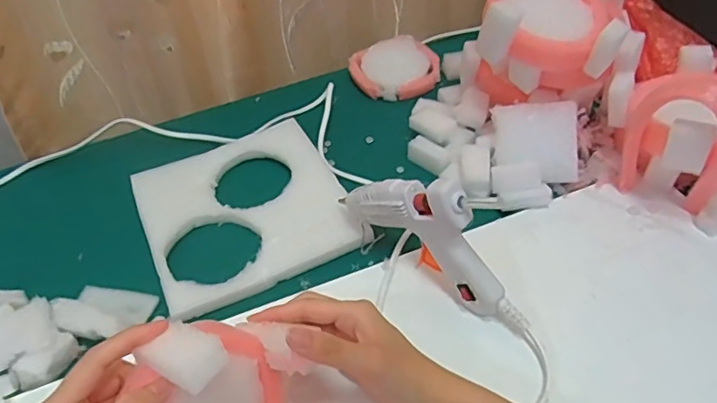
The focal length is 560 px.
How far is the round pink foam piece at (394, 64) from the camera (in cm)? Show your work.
Edge pixels: (348, 67), (439, 67)
Real span ≈ 10.6 cm
Span in pixels = 439 − 348 = 91 px
Distance from the camera = focal length × real span / span in pixels = 560 × 10.6 / 91 = 65.2 cm
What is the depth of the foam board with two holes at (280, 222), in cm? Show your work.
Edge pixels: (151, 256), (344, 188)
Real span ≈ 18.7 cm
Span in pixels = √((344 − 151)² + (256 − 188)²) = 205 px
Distance from the camera = focal length × real span / span in pixels = 560 × 18.7 / 205 = 51.1 cm
